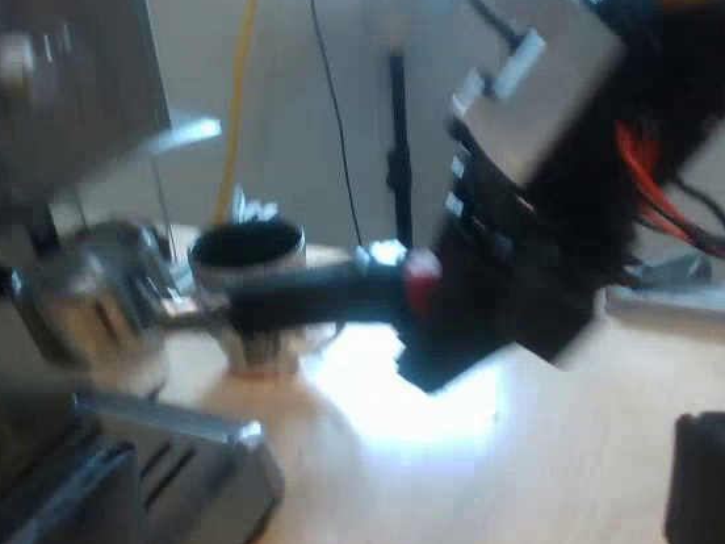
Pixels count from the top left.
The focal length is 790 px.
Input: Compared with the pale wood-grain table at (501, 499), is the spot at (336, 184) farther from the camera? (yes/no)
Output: yes
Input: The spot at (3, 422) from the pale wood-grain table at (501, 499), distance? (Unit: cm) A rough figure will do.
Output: 29 centimetres
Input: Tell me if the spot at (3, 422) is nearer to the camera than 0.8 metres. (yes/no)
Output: yes
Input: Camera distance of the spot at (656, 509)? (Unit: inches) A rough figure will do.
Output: 17 inches
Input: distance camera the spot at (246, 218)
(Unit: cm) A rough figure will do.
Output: 59 centimetres
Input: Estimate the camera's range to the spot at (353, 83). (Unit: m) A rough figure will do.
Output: 1.22 metres
